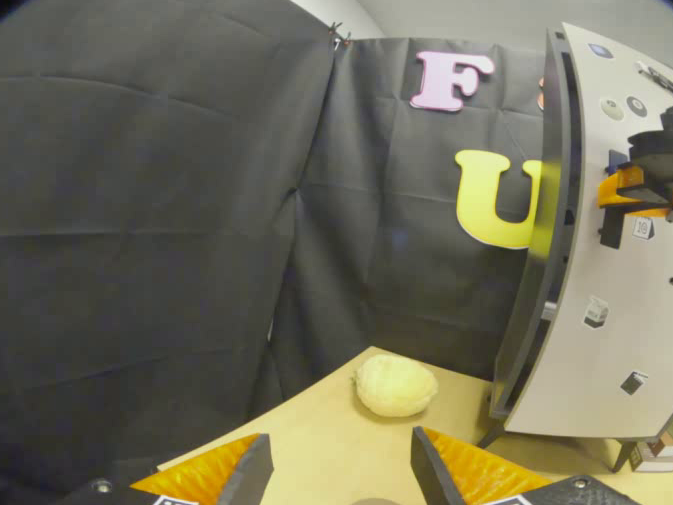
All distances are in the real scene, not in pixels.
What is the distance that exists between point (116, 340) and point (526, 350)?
2.932 feet

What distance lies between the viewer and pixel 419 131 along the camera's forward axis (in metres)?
0.955

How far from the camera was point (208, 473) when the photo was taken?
88mm

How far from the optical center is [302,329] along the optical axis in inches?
44.94

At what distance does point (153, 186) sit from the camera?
2.180ft

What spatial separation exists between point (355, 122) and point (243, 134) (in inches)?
15.96

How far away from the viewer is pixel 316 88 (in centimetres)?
105.1

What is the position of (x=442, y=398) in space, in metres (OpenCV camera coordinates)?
(0.269, 0.413, 0.694)

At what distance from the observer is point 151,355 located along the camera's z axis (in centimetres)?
72.1

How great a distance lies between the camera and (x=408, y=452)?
0.482 m

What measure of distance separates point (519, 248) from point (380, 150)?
556 mm

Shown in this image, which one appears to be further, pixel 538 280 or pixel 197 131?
pixel 197 131

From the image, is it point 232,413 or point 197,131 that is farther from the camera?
point 232,413

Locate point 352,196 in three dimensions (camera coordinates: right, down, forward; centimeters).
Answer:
(5.1, -20.8, 102.6)

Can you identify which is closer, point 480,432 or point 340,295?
point 480,432

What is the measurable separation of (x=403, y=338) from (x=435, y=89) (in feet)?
3.189

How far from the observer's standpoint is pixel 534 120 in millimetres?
798
